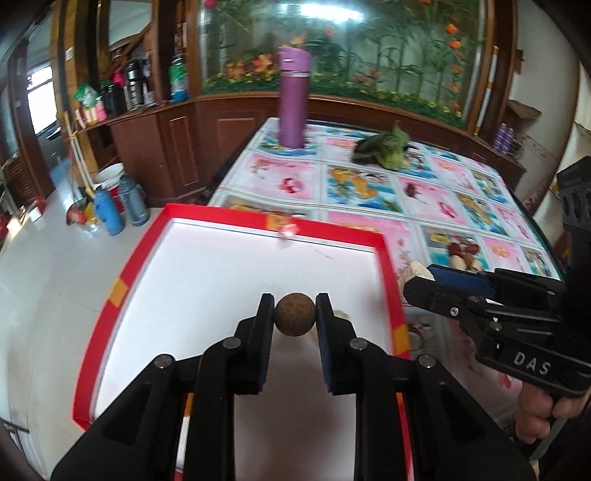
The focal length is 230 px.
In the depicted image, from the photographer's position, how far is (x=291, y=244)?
0.256 metres

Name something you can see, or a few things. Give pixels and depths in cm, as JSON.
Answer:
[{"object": "brown round fruit", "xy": [296, 315], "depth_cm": 10.7}, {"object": "red-rimmed white tray", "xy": [122, 292], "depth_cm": 16.7}]

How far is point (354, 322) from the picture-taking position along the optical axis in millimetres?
197

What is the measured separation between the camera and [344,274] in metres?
0.235

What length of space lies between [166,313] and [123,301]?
0.155 ft

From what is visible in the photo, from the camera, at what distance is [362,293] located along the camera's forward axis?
0.721ft

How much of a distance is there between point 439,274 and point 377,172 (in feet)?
1.045

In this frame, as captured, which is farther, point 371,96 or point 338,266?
point 371,96

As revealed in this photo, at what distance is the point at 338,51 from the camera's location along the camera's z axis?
0.906m

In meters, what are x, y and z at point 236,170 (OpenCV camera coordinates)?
(-0.095, -0.123, 0.358)

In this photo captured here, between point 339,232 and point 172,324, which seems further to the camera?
point 339,232

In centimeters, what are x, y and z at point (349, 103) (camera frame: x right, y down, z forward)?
(31.1, -77.0, 104.5)

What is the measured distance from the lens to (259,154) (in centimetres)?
41.6

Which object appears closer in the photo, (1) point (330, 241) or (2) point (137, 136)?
(1) point (330, 241)

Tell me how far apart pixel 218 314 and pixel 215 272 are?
0.156ft

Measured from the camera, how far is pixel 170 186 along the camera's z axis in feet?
4.334

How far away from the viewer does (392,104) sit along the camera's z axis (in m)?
1.064

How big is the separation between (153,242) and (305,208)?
204mm
